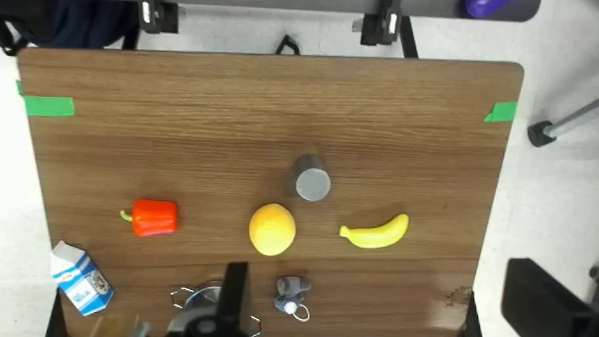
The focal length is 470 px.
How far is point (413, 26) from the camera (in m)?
1.196
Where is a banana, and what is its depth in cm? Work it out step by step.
Pixel: (376, 233)
Edges: (347, 239), (407, 227)
Size in the image = √((407 - 347)² + (239 - 227)²) = 61 px
Actual size ≈ 8.7 cm
Distance from the camera = focal length × actual size / size in the image = 470 × 8.7 / 61 = 67.0 cm
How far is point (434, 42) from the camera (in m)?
1.217
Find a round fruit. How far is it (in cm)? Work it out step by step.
Pixel: (273, 229)
Edges: (260, 206), (283, 252)
Size in the image = √((283 - 260)² + (252 - 206)²) = 51 px
Actual size ≈ 6.9 cm
Distance from the camera = focal length × actual size / size in the image = 470 × 6.9 / 51 = 63.6 cm
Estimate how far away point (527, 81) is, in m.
1.265
